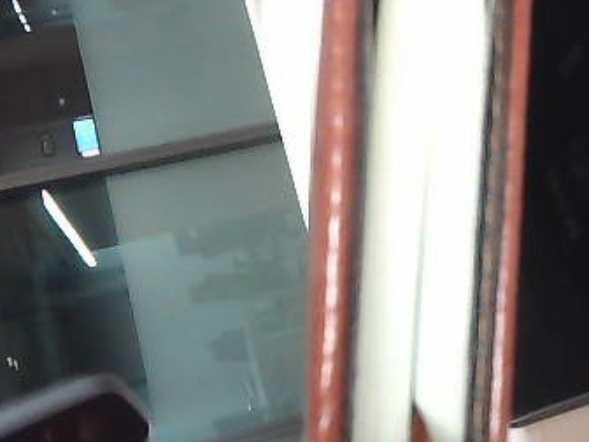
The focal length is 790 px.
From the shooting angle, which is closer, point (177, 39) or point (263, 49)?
point (263, 49)

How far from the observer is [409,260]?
87mm

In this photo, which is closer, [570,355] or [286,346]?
[570,355]

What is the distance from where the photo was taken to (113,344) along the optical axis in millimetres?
2740

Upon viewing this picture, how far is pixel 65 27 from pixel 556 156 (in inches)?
128.99

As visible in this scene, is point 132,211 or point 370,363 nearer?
point 370,363

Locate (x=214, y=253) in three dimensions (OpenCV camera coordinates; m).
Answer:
(-0.274, 0.112, 2.788)

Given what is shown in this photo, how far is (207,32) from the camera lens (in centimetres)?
307.4

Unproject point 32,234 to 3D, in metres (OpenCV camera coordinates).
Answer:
(-0.913, 0.047, 2.891)

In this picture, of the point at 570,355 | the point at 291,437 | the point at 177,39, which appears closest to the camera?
the point at 570,355

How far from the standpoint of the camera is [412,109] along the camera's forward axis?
89 mm

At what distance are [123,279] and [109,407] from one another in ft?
8.70

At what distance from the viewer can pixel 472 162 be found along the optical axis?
0.09 meters

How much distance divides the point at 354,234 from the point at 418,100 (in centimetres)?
1.7

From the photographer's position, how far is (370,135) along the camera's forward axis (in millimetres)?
88

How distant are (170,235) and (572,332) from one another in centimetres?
270.3

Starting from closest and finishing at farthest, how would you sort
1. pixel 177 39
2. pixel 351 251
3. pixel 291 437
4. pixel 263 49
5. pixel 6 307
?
pixel 351 251, pixel 263 49, pixel 291 437, pixel 6 307, pixel 177 39

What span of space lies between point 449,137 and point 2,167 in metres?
3.15

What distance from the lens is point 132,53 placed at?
3080mm

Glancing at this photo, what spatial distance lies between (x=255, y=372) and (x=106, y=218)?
76.9 cm

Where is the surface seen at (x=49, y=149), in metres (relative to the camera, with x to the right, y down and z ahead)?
(-0.895, -0.261, 3.033)

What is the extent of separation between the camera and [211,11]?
3.11 meters

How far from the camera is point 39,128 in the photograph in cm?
307.1
